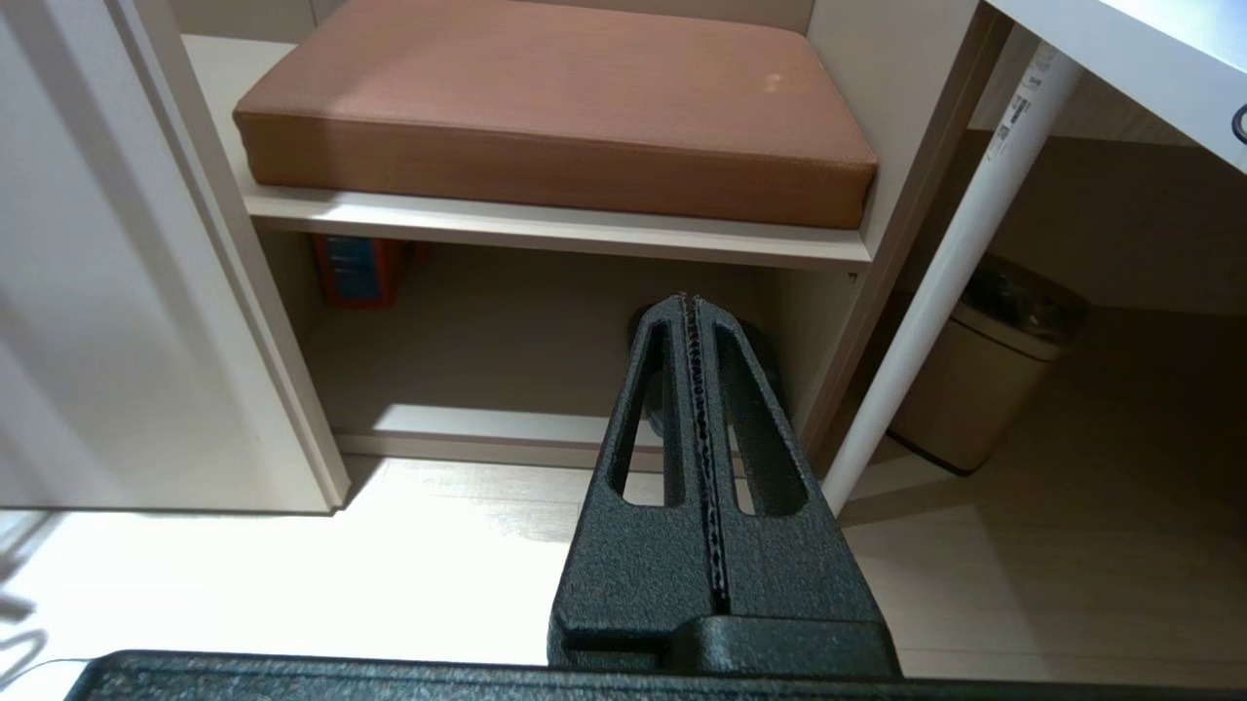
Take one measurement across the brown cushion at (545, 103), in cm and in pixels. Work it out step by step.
Actual size ~ 65.7 cm
Edge pixels: (259, 82), (857, 127)
Size in the image = sqrt((857 - 259)**2 + (127 - 82)**2) = 600 px
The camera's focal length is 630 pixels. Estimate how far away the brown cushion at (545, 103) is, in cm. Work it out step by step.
Distance = focal length * actual size / size in the image = 630 * 65.7 / 600 = 69.0 cm
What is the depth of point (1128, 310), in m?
1.349
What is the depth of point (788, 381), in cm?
95.2
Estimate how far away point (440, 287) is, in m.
1.132
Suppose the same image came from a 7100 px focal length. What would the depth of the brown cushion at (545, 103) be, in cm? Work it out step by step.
Distance = focal length * actual size / size in the image = 7100 * 65.7 / 600 = 777.5 cm
